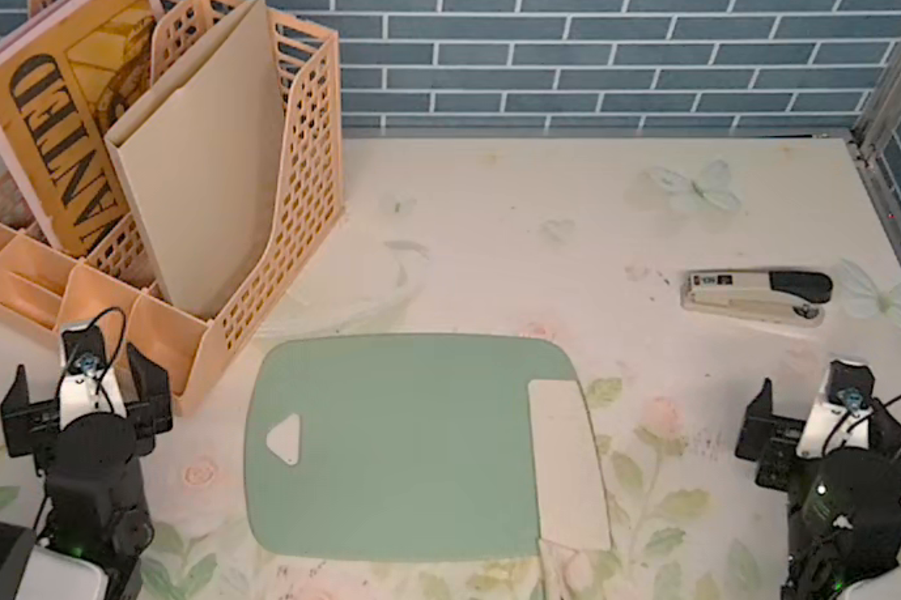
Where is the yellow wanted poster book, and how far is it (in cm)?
(49, 89), 92.3 cm
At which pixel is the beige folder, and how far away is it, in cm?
(200, 158), 95.7 cm
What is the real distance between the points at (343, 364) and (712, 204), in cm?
49.5
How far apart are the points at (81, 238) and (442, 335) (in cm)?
40.1
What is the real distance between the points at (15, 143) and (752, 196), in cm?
85.6
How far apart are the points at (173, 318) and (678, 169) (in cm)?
65.3
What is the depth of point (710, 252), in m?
1.128
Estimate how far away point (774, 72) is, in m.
1.202
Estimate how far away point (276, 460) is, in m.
0.958
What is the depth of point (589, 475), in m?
0.931
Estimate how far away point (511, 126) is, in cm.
126.8
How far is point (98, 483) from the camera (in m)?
0.679
